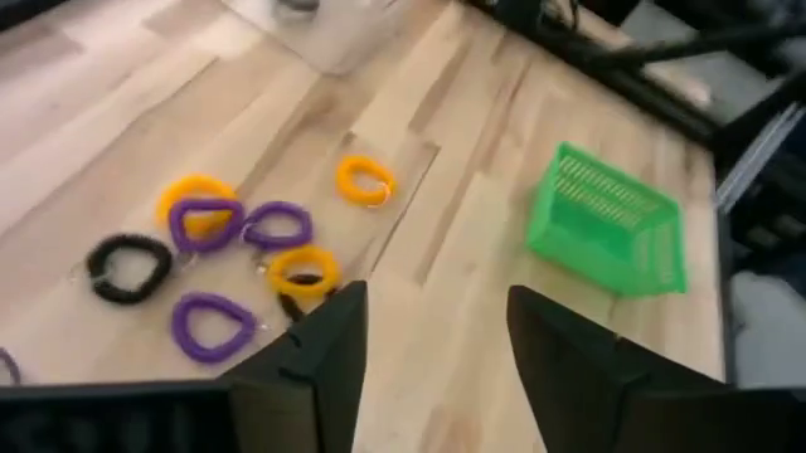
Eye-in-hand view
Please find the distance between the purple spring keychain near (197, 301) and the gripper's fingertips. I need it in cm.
23.1

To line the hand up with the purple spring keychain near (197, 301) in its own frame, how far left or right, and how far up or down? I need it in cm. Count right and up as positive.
-15.5, -8.6

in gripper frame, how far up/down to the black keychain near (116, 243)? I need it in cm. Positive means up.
-4.9

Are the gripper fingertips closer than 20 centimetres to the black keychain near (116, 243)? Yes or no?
No

